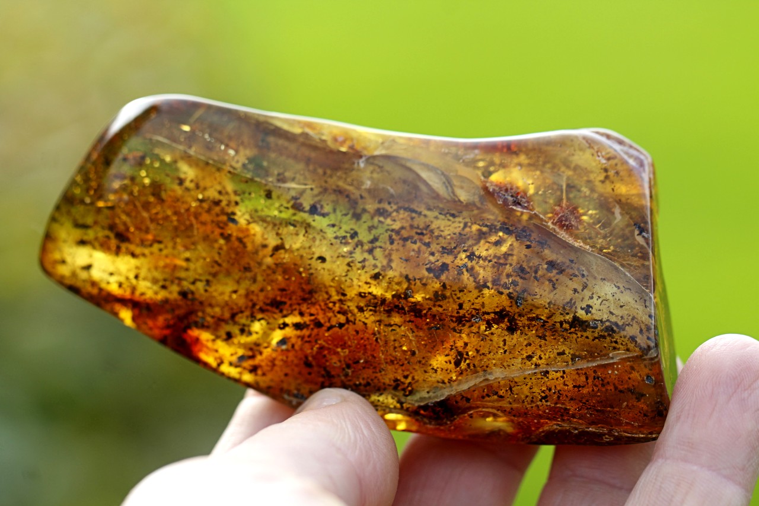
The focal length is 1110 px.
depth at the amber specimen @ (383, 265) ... 7 inches
